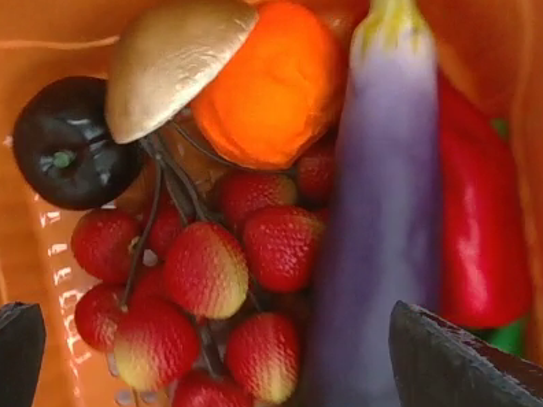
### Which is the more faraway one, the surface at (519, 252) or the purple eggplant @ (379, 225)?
The farther one is the surface at (519, 252).

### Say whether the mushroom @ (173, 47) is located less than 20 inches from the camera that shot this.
yep

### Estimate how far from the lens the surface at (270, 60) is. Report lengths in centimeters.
Maybe 24.5 centimeters.

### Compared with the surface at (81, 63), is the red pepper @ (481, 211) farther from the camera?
nope

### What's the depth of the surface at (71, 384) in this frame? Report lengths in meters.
Close to 0.320 meters.

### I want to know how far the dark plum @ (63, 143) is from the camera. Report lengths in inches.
Maybe 10.4 inches.

